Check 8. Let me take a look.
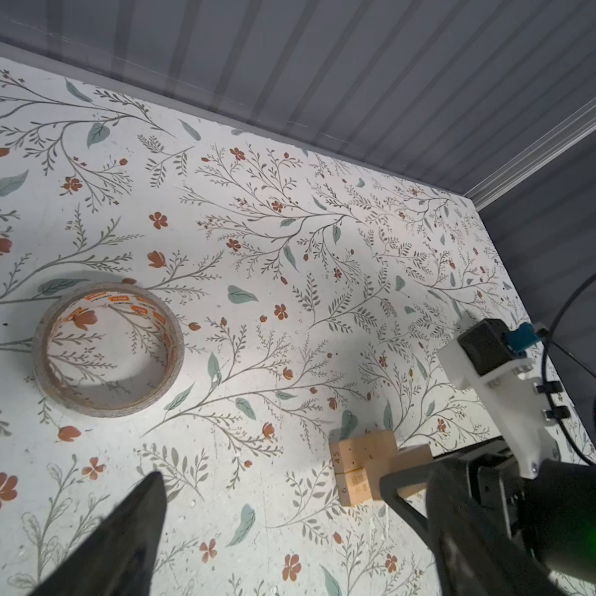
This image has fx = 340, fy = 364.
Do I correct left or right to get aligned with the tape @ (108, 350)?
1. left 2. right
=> 1
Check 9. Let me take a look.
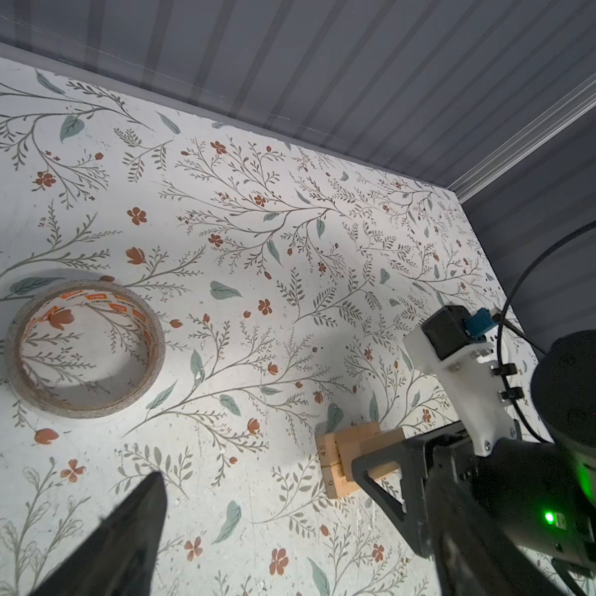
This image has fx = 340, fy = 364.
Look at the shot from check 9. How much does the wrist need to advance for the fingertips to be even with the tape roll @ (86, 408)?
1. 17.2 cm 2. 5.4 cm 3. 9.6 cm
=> 3
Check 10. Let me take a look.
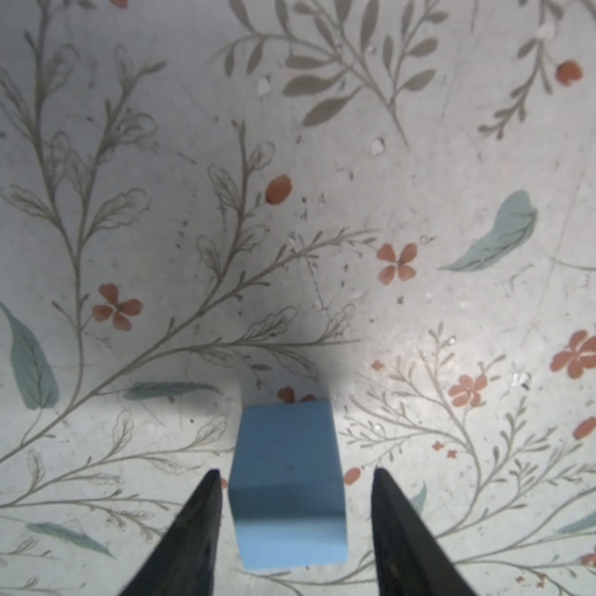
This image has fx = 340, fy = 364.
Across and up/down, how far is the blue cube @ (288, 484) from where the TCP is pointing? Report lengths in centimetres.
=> Left 0.1 cm / up 1.0 cm
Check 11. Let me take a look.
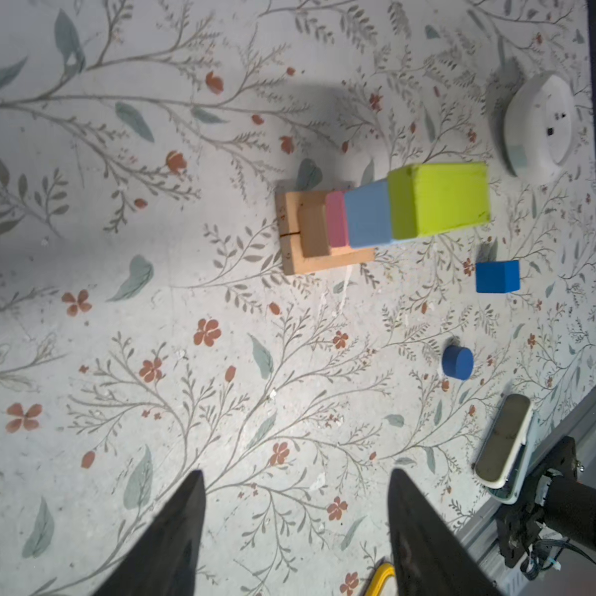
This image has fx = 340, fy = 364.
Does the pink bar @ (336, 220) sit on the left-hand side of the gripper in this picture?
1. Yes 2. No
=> 2
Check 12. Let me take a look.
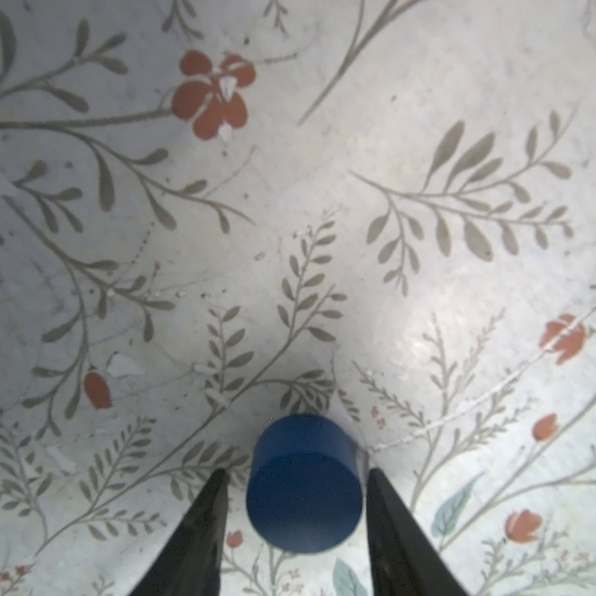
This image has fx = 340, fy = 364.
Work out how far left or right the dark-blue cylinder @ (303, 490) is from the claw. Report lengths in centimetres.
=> Right 0.3 cm
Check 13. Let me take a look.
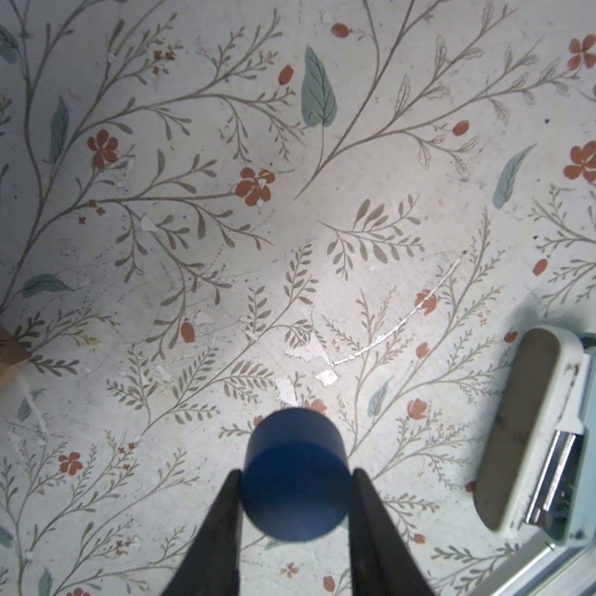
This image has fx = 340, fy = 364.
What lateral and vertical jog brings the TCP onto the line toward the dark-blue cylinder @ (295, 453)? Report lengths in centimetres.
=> Right 0.1 cm / up 1.4 cm
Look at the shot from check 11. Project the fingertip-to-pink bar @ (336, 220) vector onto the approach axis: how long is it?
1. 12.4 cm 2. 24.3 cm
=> 1
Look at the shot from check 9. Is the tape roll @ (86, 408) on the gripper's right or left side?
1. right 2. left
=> 2
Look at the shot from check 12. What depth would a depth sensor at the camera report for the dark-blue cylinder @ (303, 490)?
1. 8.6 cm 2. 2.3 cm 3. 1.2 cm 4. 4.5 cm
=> 1
